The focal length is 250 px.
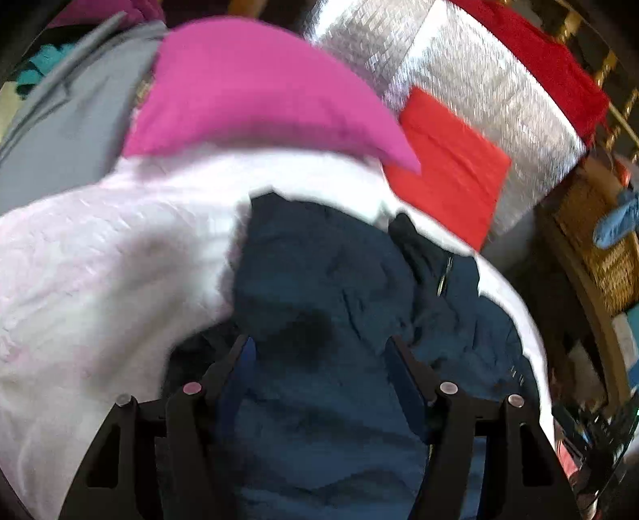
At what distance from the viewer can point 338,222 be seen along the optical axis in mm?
335

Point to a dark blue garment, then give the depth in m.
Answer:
(318, 281), 0.209 m

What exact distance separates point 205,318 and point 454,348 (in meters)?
0.242

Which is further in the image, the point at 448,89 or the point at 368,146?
the point at 448,89

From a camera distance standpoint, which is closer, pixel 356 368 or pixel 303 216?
pixel 356 368

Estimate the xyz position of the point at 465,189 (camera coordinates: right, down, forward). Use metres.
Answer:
(0.437, -0.217, 0.630)

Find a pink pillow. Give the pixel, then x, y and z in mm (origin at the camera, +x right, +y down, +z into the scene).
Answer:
(246, 87), at (-85, -204, 231)

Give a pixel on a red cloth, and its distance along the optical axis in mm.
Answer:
(447, 168), 617 mm

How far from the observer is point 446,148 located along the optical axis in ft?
2.026

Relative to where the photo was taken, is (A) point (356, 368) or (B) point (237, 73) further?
(B) point (237, 73)

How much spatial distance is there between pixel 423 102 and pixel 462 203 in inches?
13.38

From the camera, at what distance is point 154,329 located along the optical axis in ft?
0.560

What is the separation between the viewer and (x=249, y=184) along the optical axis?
1.104 ft

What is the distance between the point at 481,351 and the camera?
239 mm

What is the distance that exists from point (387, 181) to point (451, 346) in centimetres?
46.8

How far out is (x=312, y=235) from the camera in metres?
0.237

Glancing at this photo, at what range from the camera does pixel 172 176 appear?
0.305m

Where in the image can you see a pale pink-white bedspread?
(97, 261)

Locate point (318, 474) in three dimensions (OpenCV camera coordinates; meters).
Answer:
(0.000, 0.163, 0.137)

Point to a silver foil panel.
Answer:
[480, 79]

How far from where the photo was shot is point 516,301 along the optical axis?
60.0 centimetres

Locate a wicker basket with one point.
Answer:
(615, 273)

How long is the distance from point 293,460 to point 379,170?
49.2 centimetres
